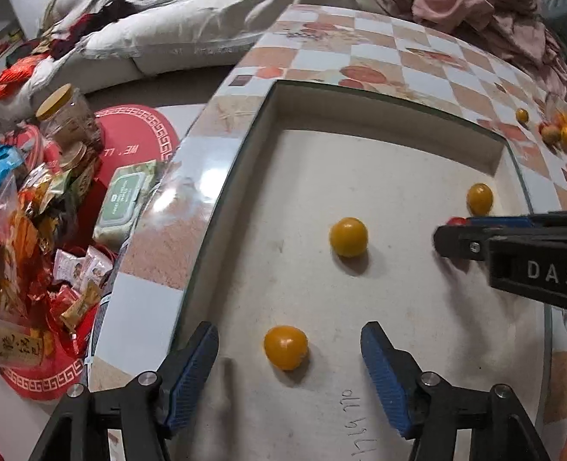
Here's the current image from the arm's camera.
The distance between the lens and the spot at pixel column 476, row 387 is 4.2 inches.
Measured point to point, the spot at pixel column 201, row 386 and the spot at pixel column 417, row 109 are 9.0 inches apart.
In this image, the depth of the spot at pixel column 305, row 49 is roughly 11.2 inches.
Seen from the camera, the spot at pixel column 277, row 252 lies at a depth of 6.1 inches.
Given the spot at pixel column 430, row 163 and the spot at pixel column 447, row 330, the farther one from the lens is the spot at pixel column 430, row 163.
